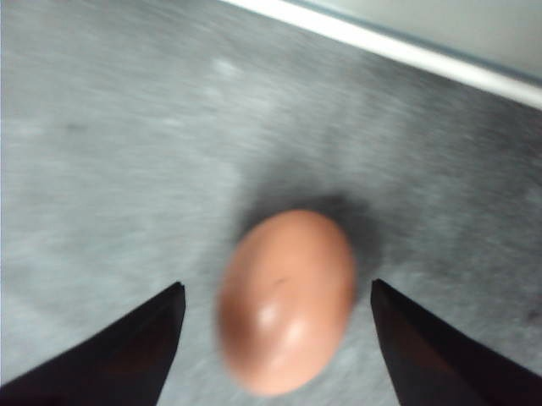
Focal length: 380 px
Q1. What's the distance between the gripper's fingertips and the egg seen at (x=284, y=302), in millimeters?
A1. 13 millimeters

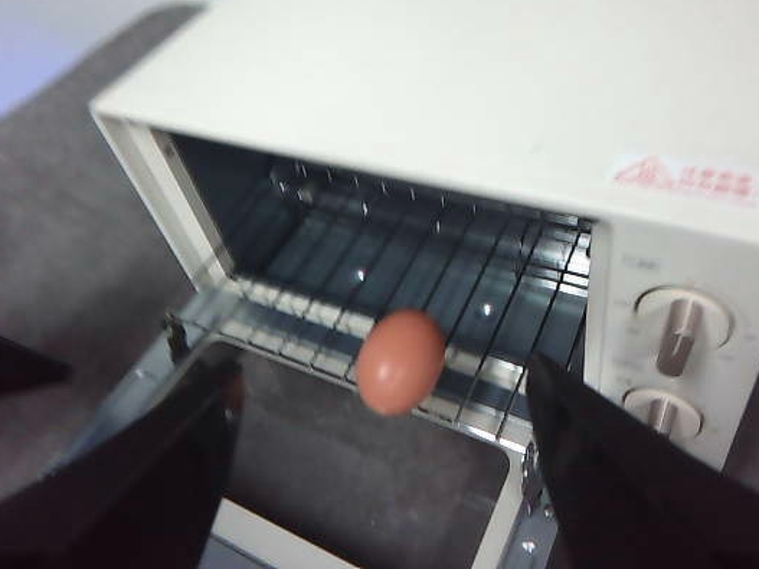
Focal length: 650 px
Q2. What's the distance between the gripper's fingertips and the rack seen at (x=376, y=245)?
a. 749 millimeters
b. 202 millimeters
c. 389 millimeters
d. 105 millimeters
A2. c. 389 millimeters

